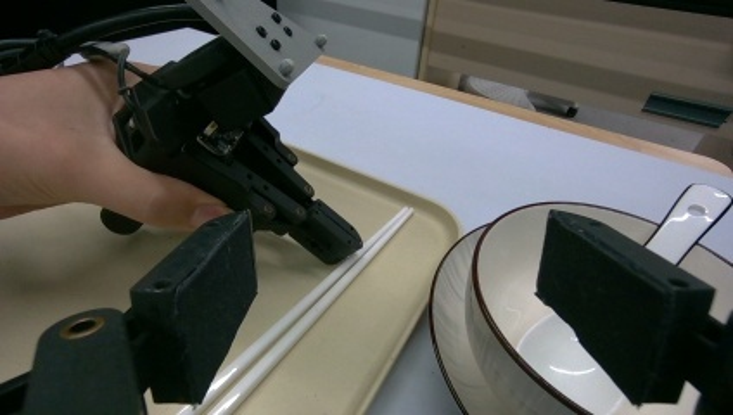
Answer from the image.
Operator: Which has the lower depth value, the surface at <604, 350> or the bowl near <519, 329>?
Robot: The surface at <604, 350> is closer to the camera.
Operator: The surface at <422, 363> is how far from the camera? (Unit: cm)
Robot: 18.7 cm or so.
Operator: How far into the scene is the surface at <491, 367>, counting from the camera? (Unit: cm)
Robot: Depth: 13.1 cm.
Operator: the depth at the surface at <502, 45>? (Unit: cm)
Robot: I'd say 132.2 cm.
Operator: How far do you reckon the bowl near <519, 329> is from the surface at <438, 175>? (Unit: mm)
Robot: Somewhere around 175 mm.
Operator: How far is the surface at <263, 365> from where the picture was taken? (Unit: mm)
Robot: Maybe 178 mm.
